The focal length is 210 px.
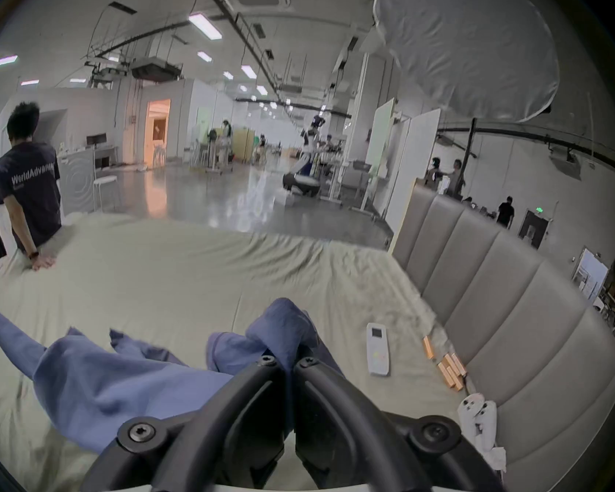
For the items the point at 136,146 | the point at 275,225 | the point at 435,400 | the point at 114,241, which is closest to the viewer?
the point at 435,400

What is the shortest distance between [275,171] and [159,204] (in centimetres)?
390.0

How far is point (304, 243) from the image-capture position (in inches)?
34.86

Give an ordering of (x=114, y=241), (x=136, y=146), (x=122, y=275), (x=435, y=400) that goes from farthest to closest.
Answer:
(x=136, y=146) → (x=114, y=241) → (x=122, y=275) → (x=435, y=400)

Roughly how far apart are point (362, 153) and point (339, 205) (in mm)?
2271

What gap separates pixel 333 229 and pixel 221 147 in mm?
4747

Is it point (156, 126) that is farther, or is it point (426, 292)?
point (156, 126)

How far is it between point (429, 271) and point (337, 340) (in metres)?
0.44

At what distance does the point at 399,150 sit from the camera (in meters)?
3.06

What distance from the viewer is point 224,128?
216.11 inches

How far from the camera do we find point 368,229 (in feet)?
9.54

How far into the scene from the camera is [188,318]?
1.340ft

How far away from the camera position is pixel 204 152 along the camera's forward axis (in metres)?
5.40

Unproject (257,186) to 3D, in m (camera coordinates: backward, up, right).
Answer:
(-4.034, 1.207, -1.005)

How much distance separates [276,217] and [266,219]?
0.18 metres

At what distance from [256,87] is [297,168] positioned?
447.3 centimetres

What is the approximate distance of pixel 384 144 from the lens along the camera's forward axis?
10.601ft

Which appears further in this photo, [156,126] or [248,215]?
[156,126]

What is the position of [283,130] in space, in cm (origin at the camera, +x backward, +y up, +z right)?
(-599.9, 371.9, -70.4)

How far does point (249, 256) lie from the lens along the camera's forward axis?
0.71m

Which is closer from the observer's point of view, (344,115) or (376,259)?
(376,259)

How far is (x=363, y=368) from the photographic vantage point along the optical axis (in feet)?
1.29

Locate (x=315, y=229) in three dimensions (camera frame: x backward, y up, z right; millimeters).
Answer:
(-2483, 193, 100)
